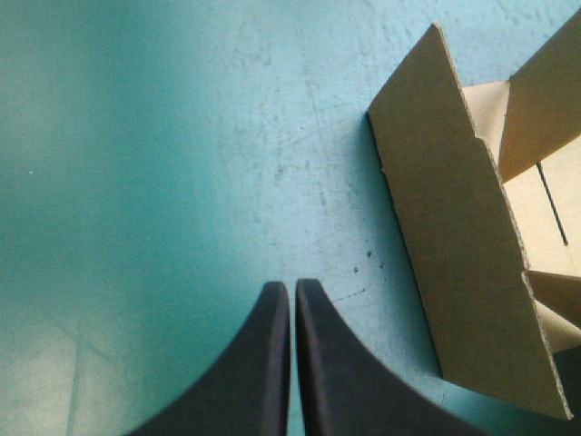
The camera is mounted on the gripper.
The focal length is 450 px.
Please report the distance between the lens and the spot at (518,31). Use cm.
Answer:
32.9
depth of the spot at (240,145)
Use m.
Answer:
0.288
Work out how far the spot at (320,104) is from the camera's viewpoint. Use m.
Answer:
0.301
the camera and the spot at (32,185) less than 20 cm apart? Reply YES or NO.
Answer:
NO
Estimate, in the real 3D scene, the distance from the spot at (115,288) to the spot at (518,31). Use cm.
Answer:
32.5
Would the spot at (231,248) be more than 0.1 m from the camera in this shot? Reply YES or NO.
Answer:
YES
